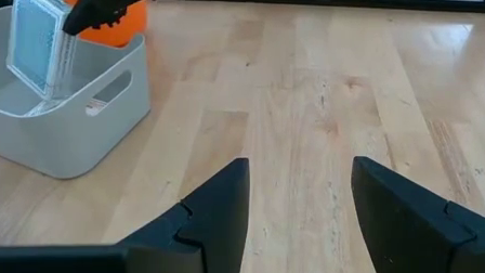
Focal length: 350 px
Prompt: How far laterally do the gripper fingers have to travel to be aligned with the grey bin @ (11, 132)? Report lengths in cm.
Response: About 21.1 centimeters left, I think.

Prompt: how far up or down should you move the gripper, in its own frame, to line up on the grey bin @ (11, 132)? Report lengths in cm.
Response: Move 5.6 centimeters down.

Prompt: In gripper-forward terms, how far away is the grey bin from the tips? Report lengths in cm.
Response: 15.3 centimeters forward.

